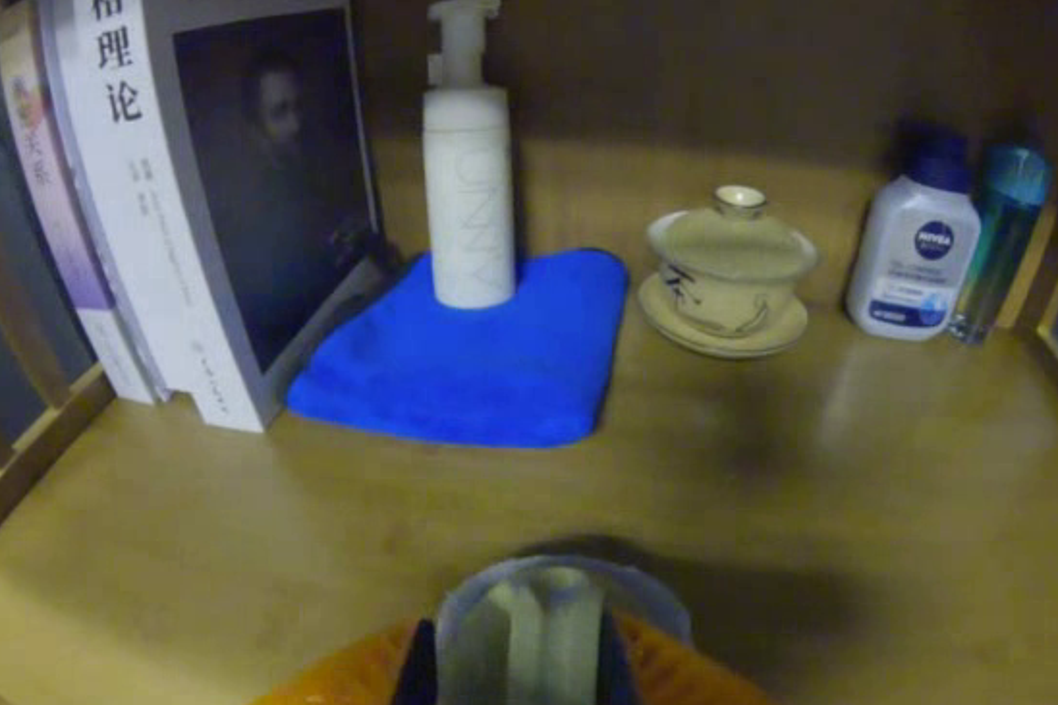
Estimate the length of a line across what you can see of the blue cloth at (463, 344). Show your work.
Actual size ≈ 12.9 cm
Edge pixels: (324, 341), (612, 349)
Size in pixels = √((612 − 324)² + (349 − 341)²) = 288 px
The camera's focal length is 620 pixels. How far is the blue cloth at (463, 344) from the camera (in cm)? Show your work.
Depth = focal length × actual size ÷ size in pixels = 620 × 12.9 ÷ 288 = 27.8 cm
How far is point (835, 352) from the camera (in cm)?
30.1
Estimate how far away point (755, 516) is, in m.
0.21
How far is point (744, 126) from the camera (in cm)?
28.1
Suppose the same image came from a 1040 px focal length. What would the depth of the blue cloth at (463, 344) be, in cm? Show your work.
Depth = focal length × actual size ÷ size in pixels = 1040 × 12.9 ÷ 288 = 46.6 cm
